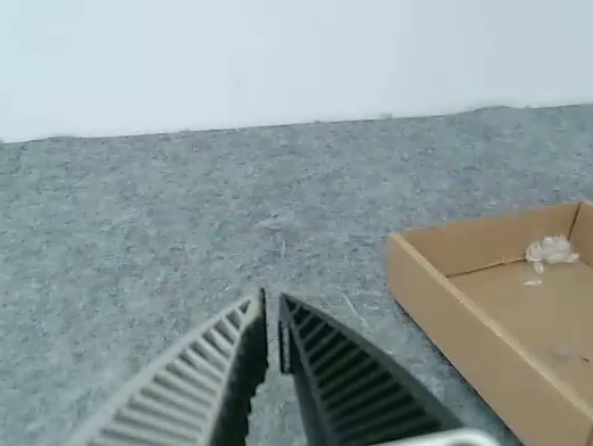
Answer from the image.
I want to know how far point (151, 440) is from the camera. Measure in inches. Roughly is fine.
3 inches
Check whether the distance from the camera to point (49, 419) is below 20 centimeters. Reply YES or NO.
NO
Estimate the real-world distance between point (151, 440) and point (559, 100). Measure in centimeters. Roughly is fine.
65 centimeters
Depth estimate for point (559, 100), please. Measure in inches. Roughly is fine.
24 inches
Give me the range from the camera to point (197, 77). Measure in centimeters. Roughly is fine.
53 centimeters
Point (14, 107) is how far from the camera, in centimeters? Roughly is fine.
52 centimeters
